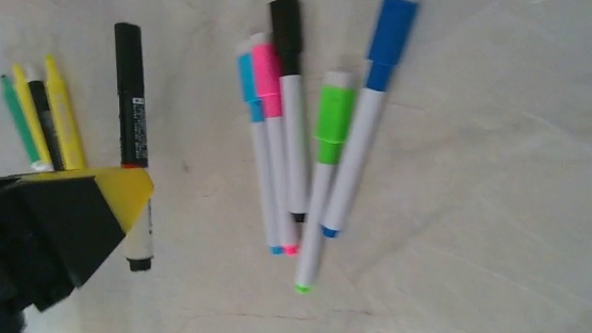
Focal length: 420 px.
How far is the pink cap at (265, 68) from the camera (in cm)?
20.0
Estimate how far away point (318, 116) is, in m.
0.191
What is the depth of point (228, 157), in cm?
25.2
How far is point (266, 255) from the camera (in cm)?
24.6
